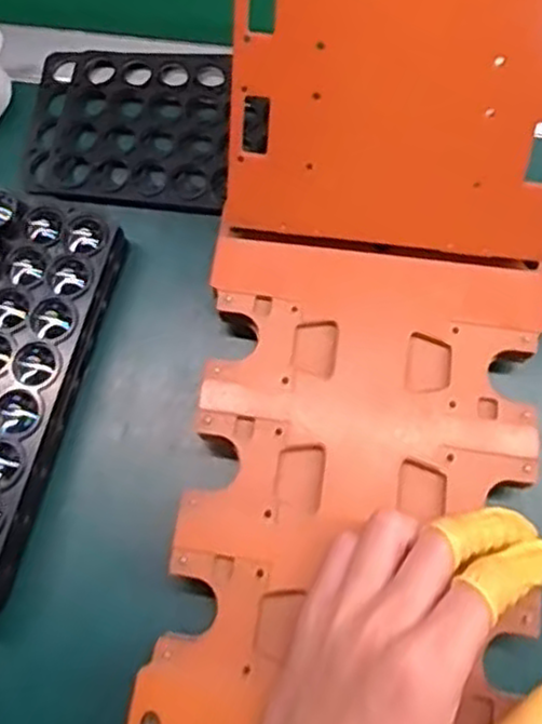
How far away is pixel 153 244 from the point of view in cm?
43.7

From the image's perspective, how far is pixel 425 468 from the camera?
1.231 feet

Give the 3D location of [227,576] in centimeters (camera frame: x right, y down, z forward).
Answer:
(-1.9, 8.8, 36.8)

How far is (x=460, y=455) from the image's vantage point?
376 millimetres

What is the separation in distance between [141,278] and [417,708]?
0.245 m

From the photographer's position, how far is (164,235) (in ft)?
1.437

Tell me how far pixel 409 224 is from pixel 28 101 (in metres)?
0.253

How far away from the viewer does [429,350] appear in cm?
38.6

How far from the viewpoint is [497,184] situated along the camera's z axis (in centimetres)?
35.6

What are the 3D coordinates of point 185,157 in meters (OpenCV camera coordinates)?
(-0.051, -0.123, 0.441)

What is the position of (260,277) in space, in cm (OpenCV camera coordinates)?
(-0.5, -4.6, 39.6)

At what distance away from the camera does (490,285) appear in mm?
390

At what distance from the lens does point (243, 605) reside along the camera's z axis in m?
0.365

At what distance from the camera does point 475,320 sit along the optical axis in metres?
0.387

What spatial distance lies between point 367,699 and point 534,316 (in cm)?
18.7

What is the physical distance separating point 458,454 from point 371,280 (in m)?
0.091
